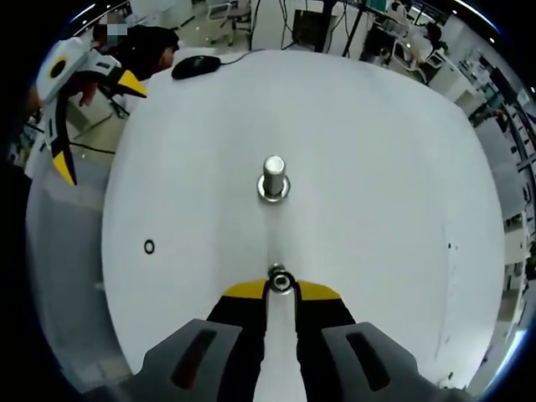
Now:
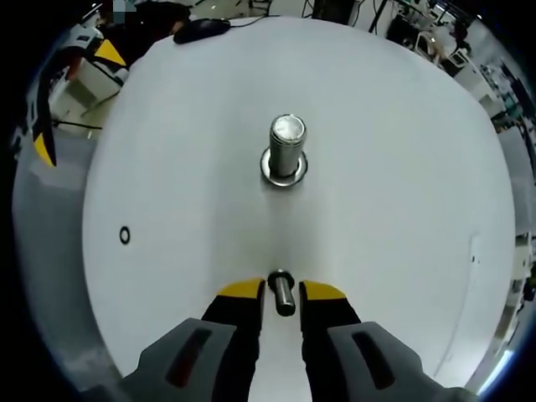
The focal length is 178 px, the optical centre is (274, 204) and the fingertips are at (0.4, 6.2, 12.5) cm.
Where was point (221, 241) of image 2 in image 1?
[228, 249]
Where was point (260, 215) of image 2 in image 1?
[258, 226]
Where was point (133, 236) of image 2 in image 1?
[157, 247]
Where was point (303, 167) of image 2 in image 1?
[287, 186]
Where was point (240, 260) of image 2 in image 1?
[242, 263]
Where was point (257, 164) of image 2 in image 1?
[254, 186]
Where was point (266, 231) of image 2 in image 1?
[263, 239]
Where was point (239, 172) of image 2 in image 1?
[241, 193]
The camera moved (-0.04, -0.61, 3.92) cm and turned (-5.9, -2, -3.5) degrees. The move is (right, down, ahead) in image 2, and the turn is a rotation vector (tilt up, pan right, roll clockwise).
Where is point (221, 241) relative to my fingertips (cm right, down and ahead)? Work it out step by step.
In image 1: (228, 249)
Lens distortion: small
Corrected for the turn = (228, 249) rotated by (5.9, 2, 3.5) degrees = (233, 227)
Shift in y = 227 - 241 = -14 px
Pixels from centre = 227 - 204 = 23 px
Depth = (focal length * move down - pixels from centre * move ahead) / shift = (178 * (-0.61) - 23 * 3.92) / (-14) = (-108.58 - 90.16) / (-14) = -198.74 / (-14) = 14.2 cm
Right of the camera ≈ -4.4 cm
Down from the camera ≈ 3.1 cm
Offset = (right, down, depth) - fingertips = (-4.4, 3.1, 14.2) - (0.4, 6.2, 12.5) = (-4.8, -3.1, 1.7) cm
Between the fingers? no
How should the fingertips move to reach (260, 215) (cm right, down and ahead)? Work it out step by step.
In image 1: (258, 226)
Lens distortion: small
Corrected for the turn = (258, 226) rotated by (5.9, 2, 3.5) degrees = (264, 207)
Shift in y = 207 - 215 = -8 px, too small to triangulate
Estimated depth ≈ 14.0 cm
Right of the camera = (x - centre x) * depth / focal length = (260 - 274) * 14.0 / 178 = -1.1 cm
Down from the camera = (y - centre y) * depth / focal length = (215 - 204) * 14.0 / 178 = 0.9 cm
Offset = (right, down, depth) - fingertips = (-1.1, 0.9, 14.0) - (0.4, 6.2, 12.5) = (-1.5, -5.3, 1.5) cm
Between the fingers? no
